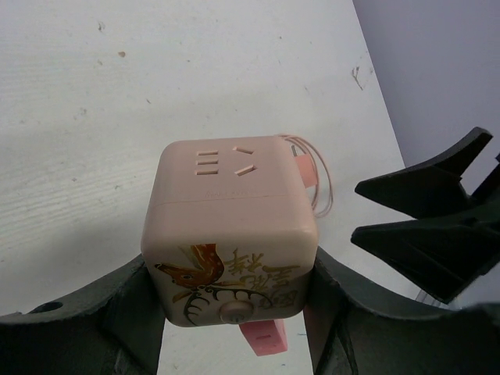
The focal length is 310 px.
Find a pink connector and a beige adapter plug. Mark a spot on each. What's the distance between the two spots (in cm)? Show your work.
Pink connector: at (266, 335), depth ≈ 14.3 cm
Beige adapter plug: at (230, 237), depth ≈ 9.1 cm
Gap across the image ≈ 5.6 cm
Depth gap = 14.3 − 9.1 = 5.2 cm
Straight-line distance = √(gap across the image² + depth gap²) = √(5.6² + 5.2²) = 7.6 cm
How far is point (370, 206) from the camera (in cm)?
53.0
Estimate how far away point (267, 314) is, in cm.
11.5
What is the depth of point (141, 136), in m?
0.278
